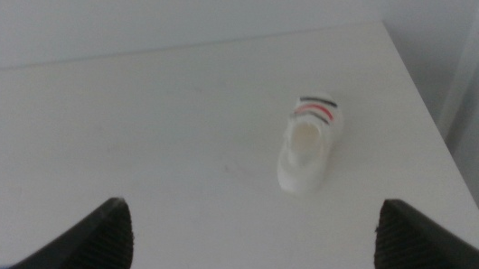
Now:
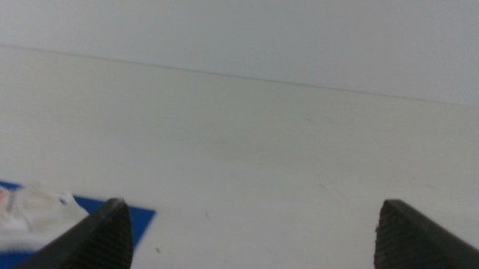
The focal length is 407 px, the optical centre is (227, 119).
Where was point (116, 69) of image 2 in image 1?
out of view
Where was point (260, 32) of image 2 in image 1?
[123, 10]
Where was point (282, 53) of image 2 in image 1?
[154, 25]
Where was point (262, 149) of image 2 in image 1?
[160, 144]
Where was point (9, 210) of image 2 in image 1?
out of view
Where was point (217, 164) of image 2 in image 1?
[117, 179]
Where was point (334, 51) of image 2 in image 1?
[206, 8]
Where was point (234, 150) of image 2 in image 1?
[131, 155]
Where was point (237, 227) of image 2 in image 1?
[150, 247]
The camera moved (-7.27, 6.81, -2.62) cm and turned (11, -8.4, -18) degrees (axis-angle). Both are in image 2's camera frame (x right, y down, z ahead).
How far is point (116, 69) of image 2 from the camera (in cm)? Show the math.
In image 1: out of view, so can't triangulate
Estimated depth ≈ 66.2 cm
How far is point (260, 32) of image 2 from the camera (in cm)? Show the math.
In image 1: (123, 10)
Lens distortion: small
With the camera's turn undone = (123, 10) rotated by (-11, 8.4, 18) degrees = (211, 75)
Shift in x = 211 − 260 = -49 px
Pixels from centre = 211 − 227 = -16 px
Depth = (focal length × move right − pixels from centre × move ahead) ÷ shift = (407 × (-7.27) − (-16) × (-2.62)) ÷ (-49) = (-2958.89 − 41.92) ÷ (-49) = -3000.81 ÷ (-49) = 61.2 cm
